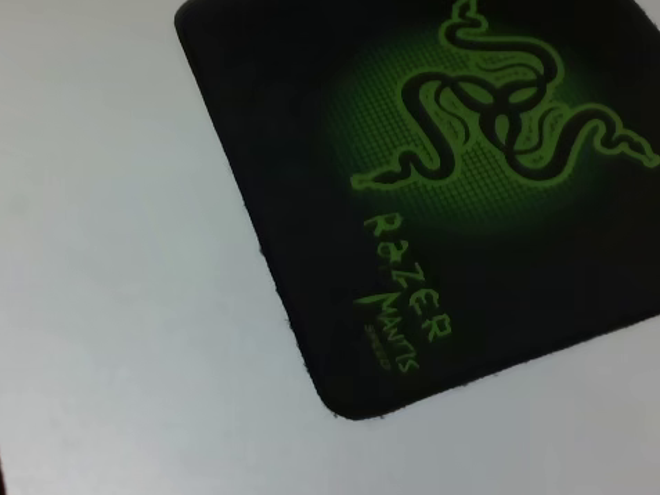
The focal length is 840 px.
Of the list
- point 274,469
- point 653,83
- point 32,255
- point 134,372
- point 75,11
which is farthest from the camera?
point 75,11

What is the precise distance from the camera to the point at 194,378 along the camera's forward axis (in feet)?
1.243

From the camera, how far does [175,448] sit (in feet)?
1.189

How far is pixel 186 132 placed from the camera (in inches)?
17.83

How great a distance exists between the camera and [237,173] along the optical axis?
43.7cm

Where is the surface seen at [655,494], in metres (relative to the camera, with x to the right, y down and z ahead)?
(0.041, 0.031, 0.107)

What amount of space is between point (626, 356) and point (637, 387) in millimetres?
16

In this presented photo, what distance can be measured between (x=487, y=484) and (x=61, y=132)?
0.286m

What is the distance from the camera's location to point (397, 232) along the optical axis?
16.24 inches

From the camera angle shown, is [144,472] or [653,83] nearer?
[144,472]

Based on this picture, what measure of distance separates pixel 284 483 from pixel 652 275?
7.66 inches

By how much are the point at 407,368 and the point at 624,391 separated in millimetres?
93

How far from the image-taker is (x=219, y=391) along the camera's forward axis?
37.5 centimetres

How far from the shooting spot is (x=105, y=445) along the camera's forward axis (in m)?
0.363

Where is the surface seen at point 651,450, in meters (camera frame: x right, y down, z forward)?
(0.040, 0.025, 0.107)

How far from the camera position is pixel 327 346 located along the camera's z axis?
0.382 m

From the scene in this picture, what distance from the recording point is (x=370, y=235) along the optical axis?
16.23 inches

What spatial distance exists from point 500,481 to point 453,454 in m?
0.022

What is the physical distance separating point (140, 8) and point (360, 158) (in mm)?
173

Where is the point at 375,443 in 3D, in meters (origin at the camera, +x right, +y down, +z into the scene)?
(0.020, 0.084, 0.360)

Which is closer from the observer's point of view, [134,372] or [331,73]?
[134,372]

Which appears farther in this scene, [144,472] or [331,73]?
[331,73]

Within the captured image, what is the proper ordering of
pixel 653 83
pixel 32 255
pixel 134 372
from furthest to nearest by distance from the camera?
pixel 653 83 > pixel 32 255 > pixel 134 372
